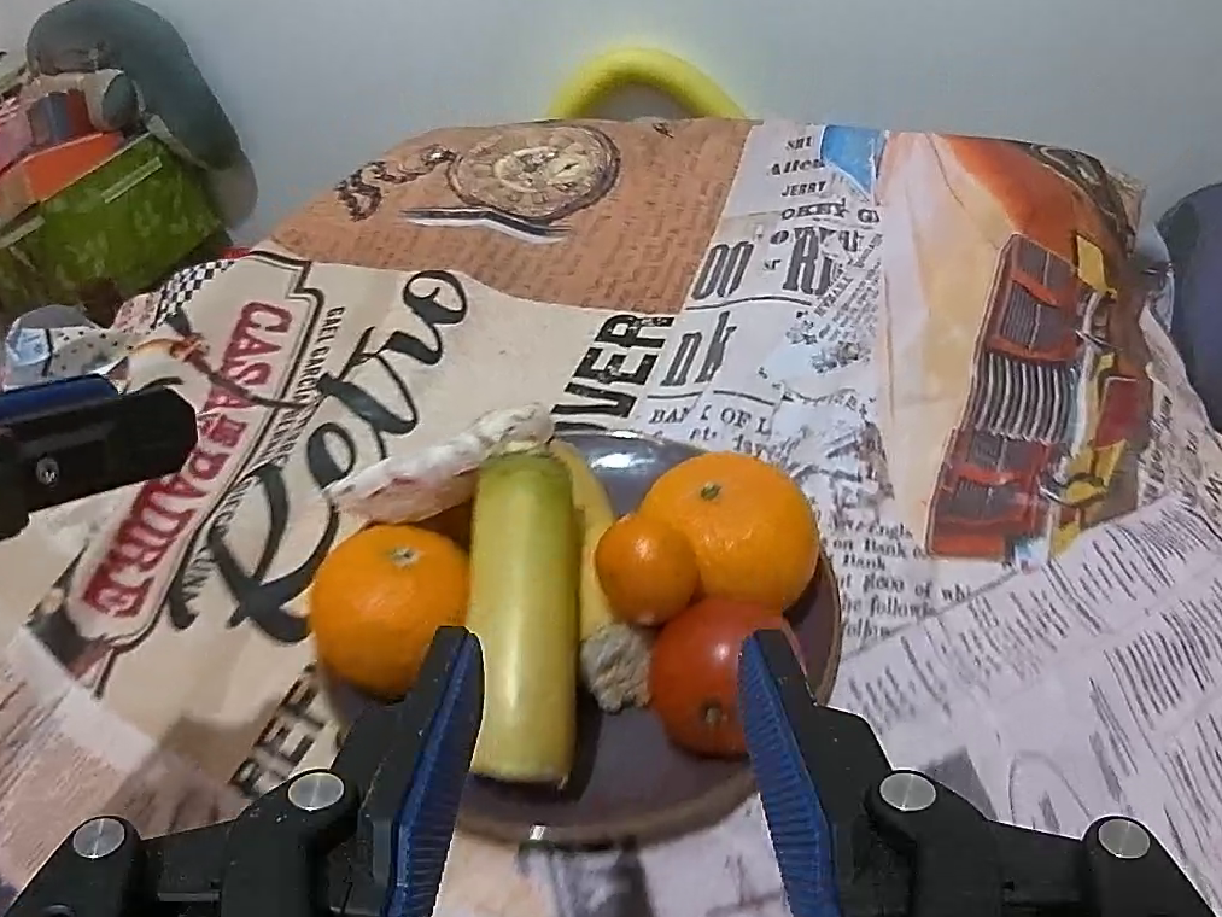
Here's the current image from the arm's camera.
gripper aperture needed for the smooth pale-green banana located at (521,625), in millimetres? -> 36 mm.
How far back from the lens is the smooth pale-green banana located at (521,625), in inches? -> 8.7 in.
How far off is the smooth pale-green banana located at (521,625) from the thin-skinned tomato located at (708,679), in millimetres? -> 58 mm.
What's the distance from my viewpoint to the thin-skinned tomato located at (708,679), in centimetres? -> 20.8 cm.
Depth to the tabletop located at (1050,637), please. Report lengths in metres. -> 0.236 m.
